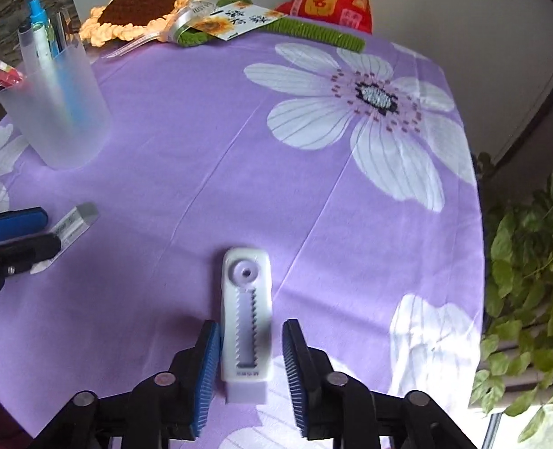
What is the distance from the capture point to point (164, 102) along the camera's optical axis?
0.723ft

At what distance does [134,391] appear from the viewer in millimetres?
61

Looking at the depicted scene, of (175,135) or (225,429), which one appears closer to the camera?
(225,429)

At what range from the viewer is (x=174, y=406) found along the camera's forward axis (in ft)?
0.202

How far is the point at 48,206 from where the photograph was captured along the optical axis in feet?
0.520

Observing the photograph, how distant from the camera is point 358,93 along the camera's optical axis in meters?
0.247

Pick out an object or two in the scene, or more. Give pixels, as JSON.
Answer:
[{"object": "card", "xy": [241, 19]}]

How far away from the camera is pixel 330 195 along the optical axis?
17.7 cm

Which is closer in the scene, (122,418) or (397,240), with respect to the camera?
(122,418)

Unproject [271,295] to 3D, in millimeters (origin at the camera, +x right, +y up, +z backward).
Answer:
(-2, -37, -141)

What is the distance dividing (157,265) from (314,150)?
134 millimetres

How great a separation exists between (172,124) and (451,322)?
249 mm

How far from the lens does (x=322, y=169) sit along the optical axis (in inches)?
7.41

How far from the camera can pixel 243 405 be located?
0.112 metres

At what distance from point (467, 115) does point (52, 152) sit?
0.835 metres

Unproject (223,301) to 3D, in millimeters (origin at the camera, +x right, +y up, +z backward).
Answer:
(-25, -36, -125)

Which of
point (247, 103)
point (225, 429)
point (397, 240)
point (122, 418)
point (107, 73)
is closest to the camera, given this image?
point (122, 418)
